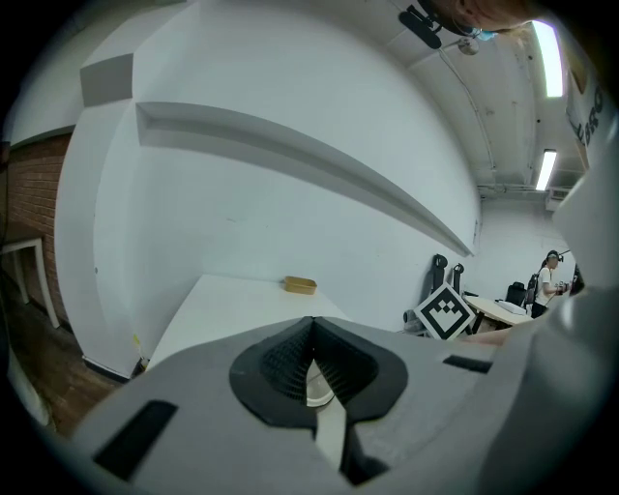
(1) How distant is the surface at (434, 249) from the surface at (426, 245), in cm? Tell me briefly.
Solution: Somewhere around 31 cm.
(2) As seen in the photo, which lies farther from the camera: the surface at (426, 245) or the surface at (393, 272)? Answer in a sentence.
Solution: That's the surface at (426, 245).
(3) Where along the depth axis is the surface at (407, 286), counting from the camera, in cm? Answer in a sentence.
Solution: Its depth is about 137 cm.
